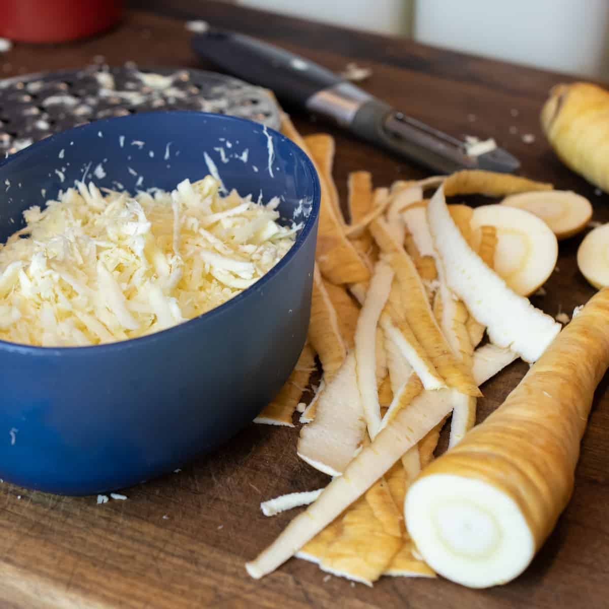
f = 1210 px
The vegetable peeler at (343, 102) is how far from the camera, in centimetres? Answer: 62.1 centimetres
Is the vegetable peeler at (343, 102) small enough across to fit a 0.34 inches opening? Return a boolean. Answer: false
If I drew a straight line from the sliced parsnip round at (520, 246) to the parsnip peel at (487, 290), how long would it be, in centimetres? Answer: 3.9 centimetres
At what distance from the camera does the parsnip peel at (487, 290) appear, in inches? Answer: 18.8 inches
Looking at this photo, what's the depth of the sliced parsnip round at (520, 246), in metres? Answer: 0.507 metres
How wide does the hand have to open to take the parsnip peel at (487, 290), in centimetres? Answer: 1.7 centimetres
